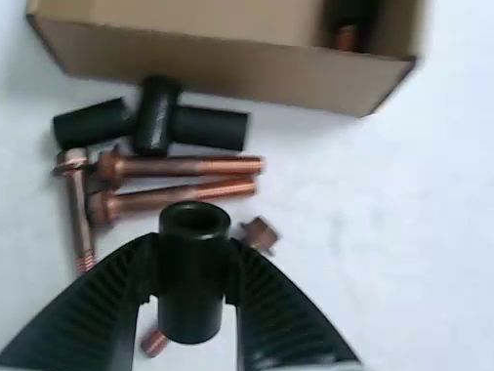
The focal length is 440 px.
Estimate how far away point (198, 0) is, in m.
0.230
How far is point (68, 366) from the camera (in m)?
0.082
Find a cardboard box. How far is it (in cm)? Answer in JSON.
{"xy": [227, 22], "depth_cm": 22.6}
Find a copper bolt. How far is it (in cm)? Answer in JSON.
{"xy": [71, 164], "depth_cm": 20.8}
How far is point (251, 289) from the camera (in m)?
0.109
